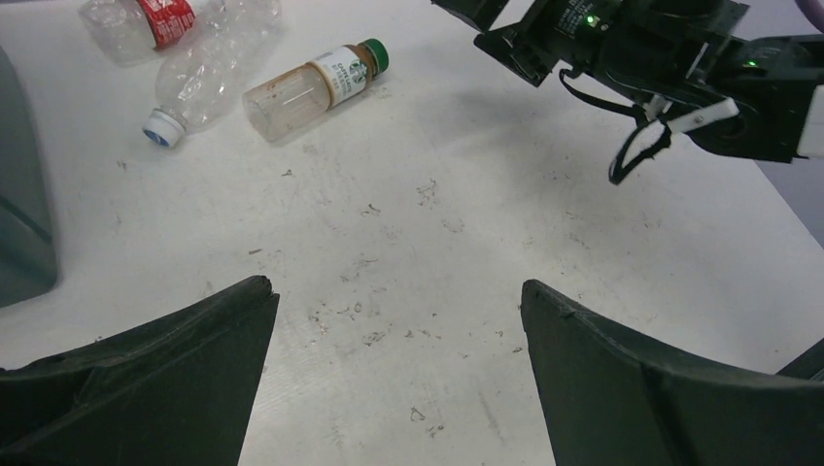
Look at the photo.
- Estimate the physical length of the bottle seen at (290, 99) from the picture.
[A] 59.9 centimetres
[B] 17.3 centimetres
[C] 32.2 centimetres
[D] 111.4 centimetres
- B
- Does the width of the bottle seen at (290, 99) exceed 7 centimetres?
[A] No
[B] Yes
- A
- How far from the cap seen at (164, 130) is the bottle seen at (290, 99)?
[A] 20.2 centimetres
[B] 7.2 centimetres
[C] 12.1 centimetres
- C
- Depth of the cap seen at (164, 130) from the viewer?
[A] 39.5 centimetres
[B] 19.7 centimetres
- A
